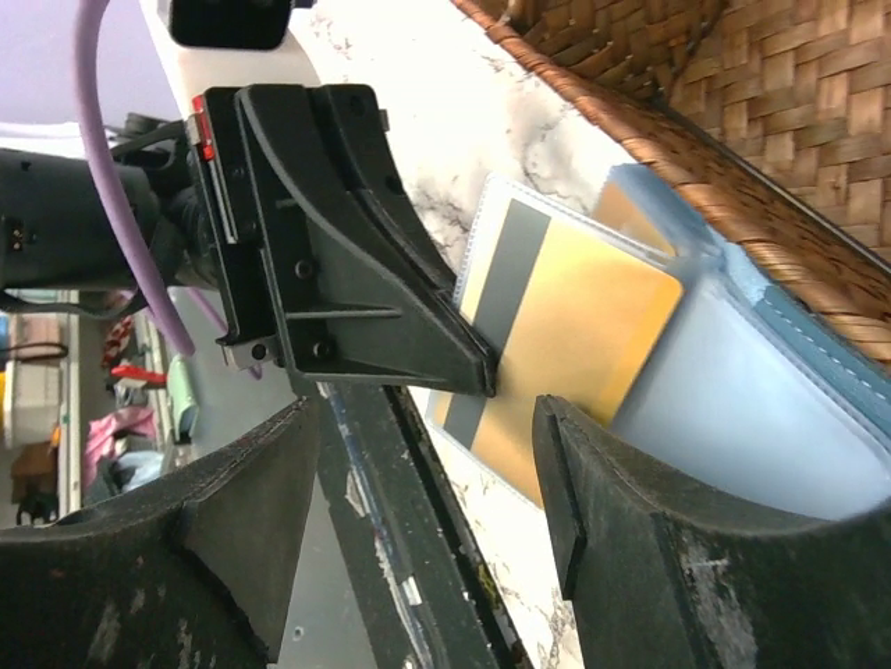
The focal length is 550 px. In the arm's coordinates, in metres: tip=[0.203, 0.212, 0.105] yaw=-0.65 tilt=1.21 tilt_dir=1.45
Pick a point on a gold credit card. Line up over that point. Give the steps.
Gold credit card: pixel (574, 312)
Where the gripper would land: (495, 406)
Offset right in the image ≈ 0.033 m
Offset up in the image ≈ 0.024 m
Image right, in the arm's axes = (cos(yaw), sin(yaw)) = (cos(-0.65), sin(-0.65)) = (0.796, -0.605)
Image up, in the arm's axes = (-sin(yaw), cos(yaw)) = (0.605, 0.796)
Move = offset right * image right + offset up * image up = 0.033 * (0.796, -0.605) + 0.024 * (0.605, 0.796) = (0.041, -0.001) m
Target = tip + move = (0.203, 0.212) + (0.041, -0.001) = (0.244, 0.211) m
Distance to move = sqrt(0.041^2 + (-0.001)^2) = 0.041 m
Lined up before the move (within 0.02 m)? 0.041 >= 0.02, so no
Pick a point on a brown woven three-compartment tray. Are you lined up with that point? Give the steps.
Brown woven three-compartment tray: pixel (781, 80)
Where the gripper would land: (495, 406)
Offset right in the image ≈ 0.059 m
Offset up in the image ≈ 0.096 m
Image right, in the arm's axes = (cos(yaw), sin(yaw)) = (cos(-0.65), sin(-0.65)) = (0.796, -0.605)
Image up, in the arm's axes = (-sin(yaw), cos(yaw)) = (0.605, 0.796)
Move = offset right * image right + offset up * image up = 0.059 * (0.796, -0.605) + 0.096 * (0.605, 0.796) = (0.105, 0.041) m
Target = tip + move = (0.203, 0.212) + (0.105, 0.041) = (0.308, 0.253) m
Distance to move = sqrt(0.105^2 + 0.041^2) = 0.113 m
Lined up (within 0.02 m)? 0.113 >= 0.02, so no
